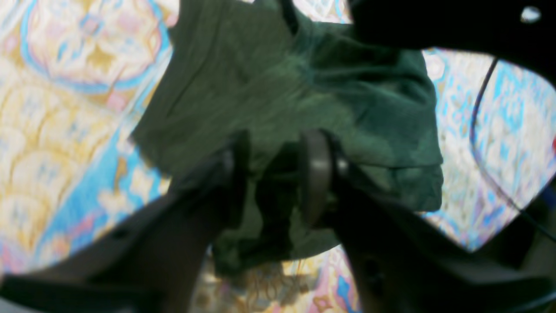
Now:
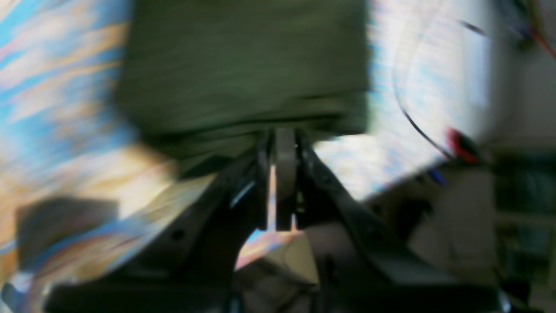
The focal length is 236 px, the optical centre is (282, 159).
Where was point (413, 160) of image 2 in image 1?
[520, 189]
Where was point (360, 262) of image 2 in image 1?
on the gripper
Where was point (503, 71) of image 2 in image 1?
out of view
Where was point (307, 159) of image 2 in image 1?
on the gripper
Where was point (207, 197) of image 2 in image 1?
on the gripper
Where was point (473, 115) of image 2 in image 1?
out of view
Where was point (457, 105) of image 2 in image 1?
out of view
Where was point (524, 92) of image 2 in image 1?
out of view
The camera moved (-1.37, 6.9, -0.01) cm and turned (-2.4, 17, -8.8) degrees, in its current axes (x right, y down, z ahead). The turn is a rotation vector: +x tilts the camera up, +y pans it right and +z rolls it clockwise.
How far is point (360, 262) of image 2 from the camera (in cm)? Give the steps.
In image 1: it moves with the camera, so can't triangulate
Depth by eye ≈ 5.9 cm
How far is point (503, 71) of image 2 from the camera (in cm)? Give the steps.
In image 1: out of view, so can't triangulate
Depth by eye ≈ 88.1 cm
